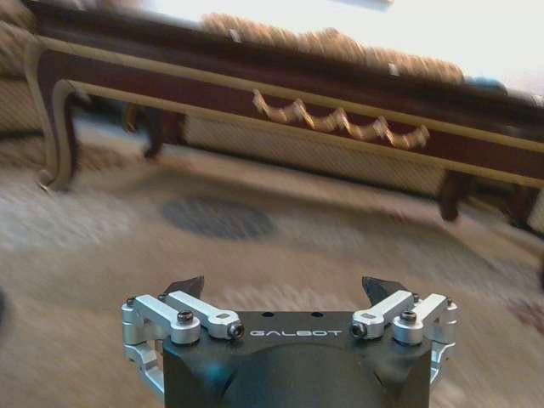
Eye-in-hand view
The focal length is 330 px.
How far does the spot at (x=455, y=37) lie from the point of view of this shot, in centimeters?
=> About 266.8 centimeters.
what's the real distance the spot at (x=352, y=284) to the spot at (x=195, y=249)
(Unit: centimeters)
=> About 36.4 centimeters.
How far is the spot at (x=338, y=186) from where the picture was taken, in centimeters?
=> About 176.4 centimeters.
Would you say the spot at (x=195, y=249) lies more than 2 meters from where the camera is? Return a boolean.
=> False
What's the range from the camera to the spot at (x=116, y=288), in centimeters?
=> About 56.7 centimeters.
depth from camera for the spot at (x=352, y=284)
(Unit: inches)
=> About 29.6 inches.
